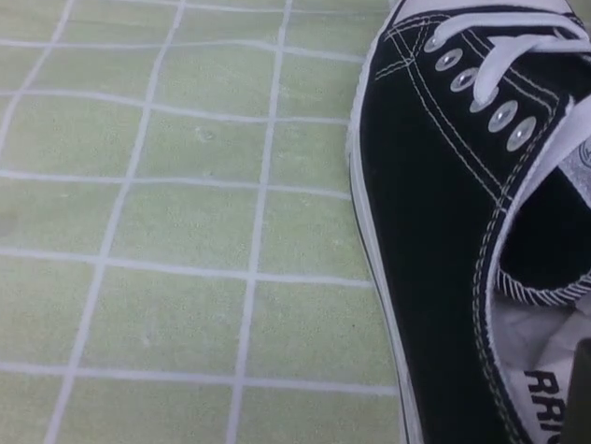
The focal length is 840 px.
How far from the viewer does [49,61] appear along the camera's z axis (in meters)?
0.35

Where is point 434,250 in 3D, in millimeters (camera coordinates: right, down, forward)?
(36, 8, 221)

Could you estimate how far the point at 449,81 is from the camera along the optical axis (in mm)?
261

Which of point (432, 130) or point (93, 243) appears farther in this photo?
point (93, 243)

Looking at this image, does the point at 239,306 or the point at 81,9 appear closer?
the point at 239,306

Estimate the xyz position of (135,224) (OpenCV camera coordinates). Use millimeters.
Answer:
(-55, 1, 293)

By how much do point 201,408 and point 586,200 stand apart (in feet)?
0.40

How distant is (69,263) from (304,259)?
78 mm

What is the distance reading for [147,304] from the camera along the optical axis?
0.887 feet

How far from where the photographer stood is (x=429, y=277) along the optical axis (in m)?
0.22

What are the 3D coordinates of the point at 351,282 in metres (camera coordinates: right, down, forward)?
(0.019, 0.020, 0.280)

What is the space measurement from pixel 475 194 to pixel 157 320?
0.11m

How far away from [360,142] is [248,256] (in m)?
0.06

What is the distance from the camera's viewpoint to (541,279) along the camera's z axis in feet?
0.69

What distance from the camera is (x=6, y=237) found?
28.6 cm

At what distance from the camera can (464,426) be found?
19.6cm

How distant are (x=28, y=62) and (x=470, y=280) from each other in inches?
9.03

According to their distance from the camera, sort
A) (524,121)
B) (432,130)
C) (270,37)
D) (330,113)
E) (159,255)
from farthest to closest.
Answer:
(270,37)
(330,113)
(159,255)
(432,130)
(524,121)

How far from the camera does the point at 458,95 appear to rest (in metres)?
0.25

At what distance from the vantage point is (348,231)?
29.5 centimetres

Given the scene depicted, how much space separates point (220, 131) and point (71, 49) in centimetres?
8.2

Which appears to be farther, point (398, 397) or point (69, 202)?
point (69, 202)

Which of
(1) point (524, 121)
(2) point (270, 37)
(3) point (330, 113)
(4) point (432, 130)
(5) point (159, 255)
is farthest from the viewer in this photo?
(2) point (270, 37)
